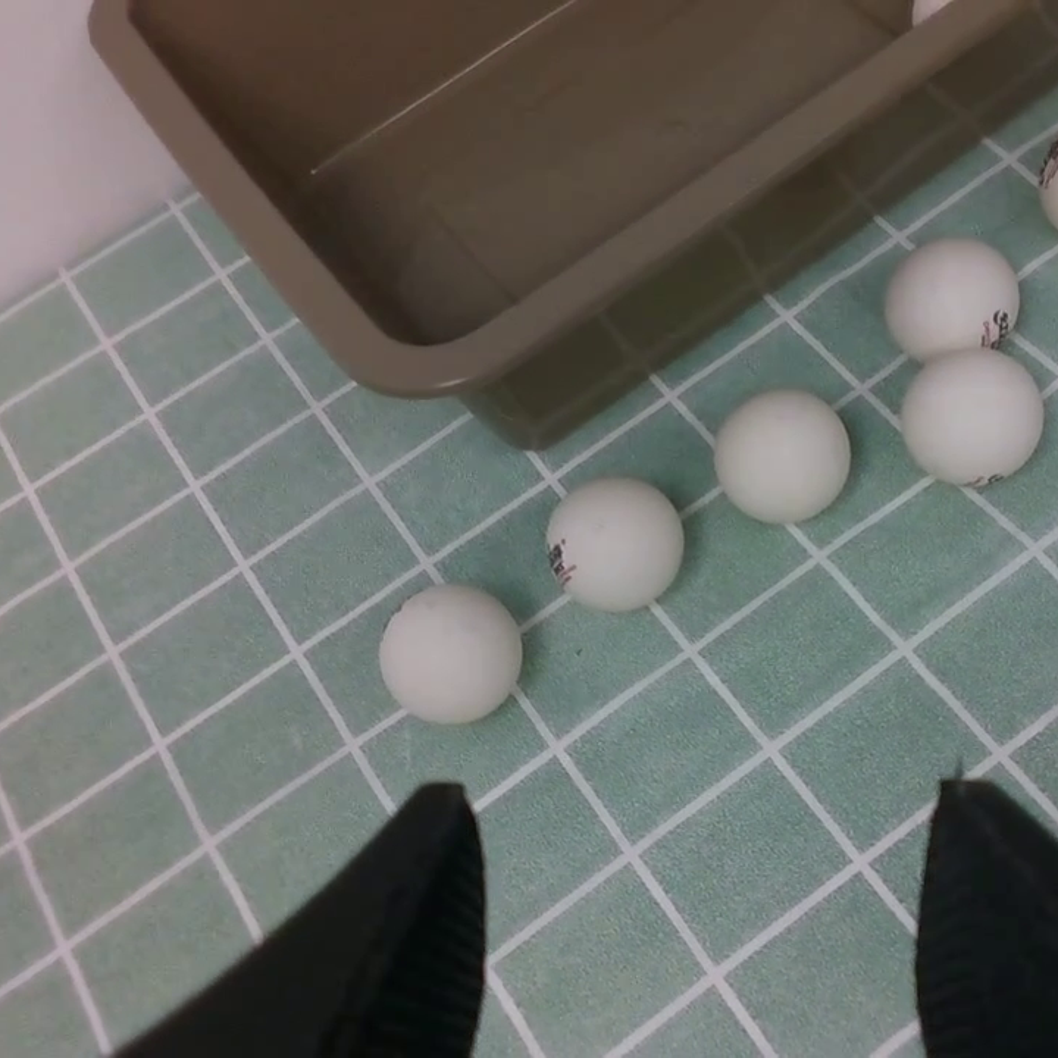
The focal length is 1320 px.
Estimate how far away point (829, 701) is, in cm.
37.2
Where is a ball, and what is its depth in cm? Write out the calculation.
Location: (969, 406)
Opposite edges: (901, 418), (1044, 418)
Apparent size = 1044 - 901 = 143 px
Physical size ≈ 4.0 cm
Depth = focal length × physical size / apparent size = 1320 × 4.0 / 143 = 36.9 cm
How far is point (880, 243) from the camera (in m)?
0.45
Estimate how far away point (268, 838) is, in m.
0.38
